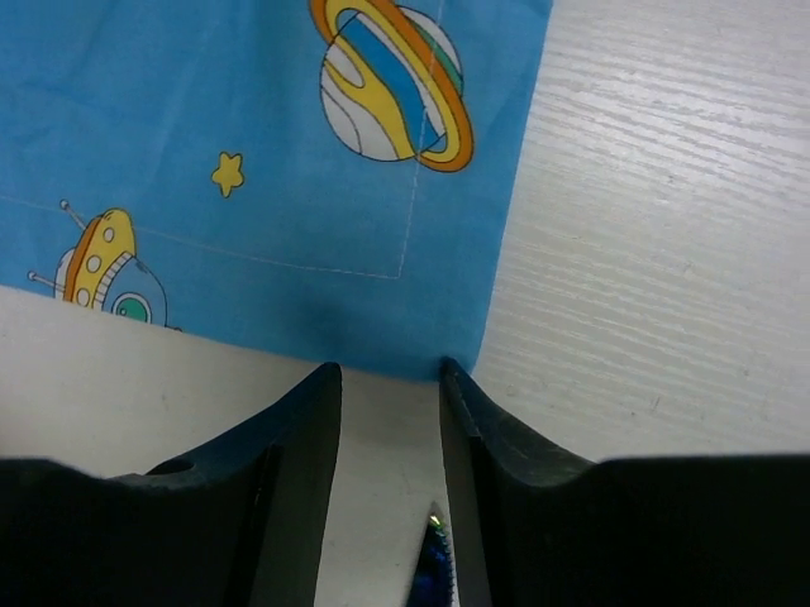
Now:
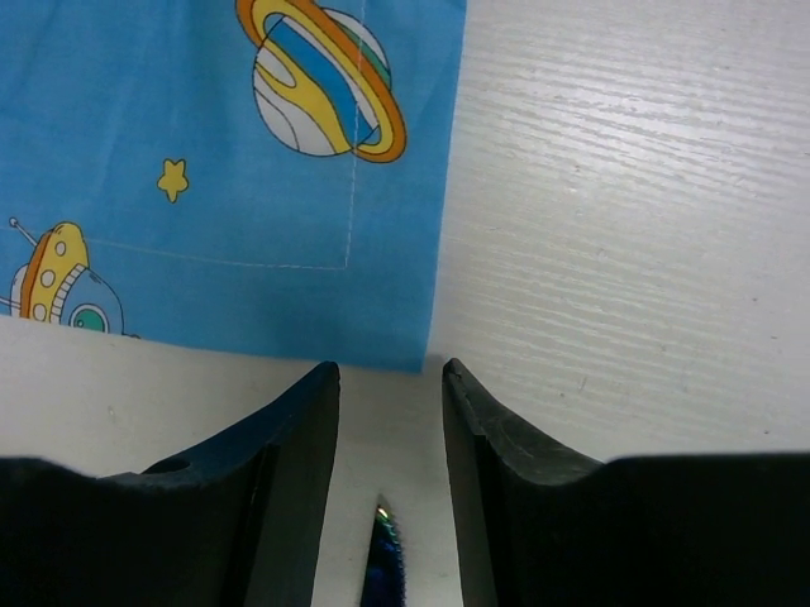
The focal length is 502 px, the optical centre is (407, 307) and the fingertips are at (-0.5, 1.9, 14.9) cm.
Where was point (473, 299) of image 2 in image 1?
[547, 309]
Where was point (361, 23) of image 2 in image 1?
[437, 24]
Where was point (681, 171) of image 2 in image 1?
[784, 187]
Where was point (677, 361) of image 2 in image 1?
[759, 387]
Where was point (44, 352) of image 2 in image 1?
[88, 337]
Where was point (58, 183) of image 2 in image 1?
[111, 169]
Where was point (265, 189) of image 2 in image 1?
[322, 190]
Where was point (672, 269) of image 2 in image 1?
[763, 291]
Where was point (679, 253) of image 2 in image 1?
[772, 274]
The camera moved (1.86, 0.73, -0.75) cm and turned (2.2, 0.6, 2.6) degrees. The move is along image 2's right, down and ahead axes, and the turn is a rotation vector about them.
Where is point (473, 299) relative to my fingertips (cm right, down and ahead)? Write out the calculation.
Match in image 1: (547, 309)
Lens distortion: small
Corrected for the turn = (547, 309) rotated by (-2.2, -0.6, -2.6) degrees = (542, 322)
Parallax in x = 542 − 473 = 69 px
Pixels from centre = 542 − 407 = 135 px
Depth = (focal length × move right − pixels from centre × move ahead) ÷ parallax = (502 × 1.86 − 135 × (-0.75)) ÷ 69 = (933.72 − (-101.25)) ÷ 69 = 1034.97 ÷ 69 = 15.0 cm
Right of the camera = (x − centre x) × depth ÷ focal length = (473 − 407) × 15.0 ÷ 502 = 2.0 cm
Down from the camera = (y − centre y) × depth ÷ focal length = (299 − 307) × 15.0 ÷ 502 = -0.2 cm
From the fingertips = (right, down, depth) − fingertips = (2.0, -0.2, 15.0) − (-0.5, 1.9, 14.9) = (2.5, -2.1, 0.1) cm
Is that point where the fingertips would close? no
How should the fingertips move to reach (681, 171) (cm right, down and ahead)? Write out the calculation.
Match in image 1: (784, 187)
Lens distortion: small
Corrected for the turn = (784, 187) rotated by (-2.2, -0.6, -2.6) degrees = (767, 192)
Parallax in x = 767 − 681 = 86 px
Pixels from centre = 767 − 407 = 360 px
Depth = (focal length × move right − pixels from centre × move ahead) ÷ parallax = (502 × 1.86 − 360 × (-0.75)) ÷ 86 = (933.72 − (-270)) ÷ 86 = 1203.72 ÷ 86 = 14.0 cm
Right of the camera = (x − centre x) × depth ÷ focal length = (681 − 407) × 14.0 ÷ 502 = 7.6 cm
Down from the camera = (y − centre y) × depth ÷ focal length = (171 − 307) × 14.0 ÷ 502 = -3.8 cm
From the fingertips = (right, down, depth) − fingertips = (7.6, -3.8, 14.0) − (-0.5, 1.9, 14.9) = (8.1, -5.7, -0.9) cm
Is that point where the fingertips would close? no
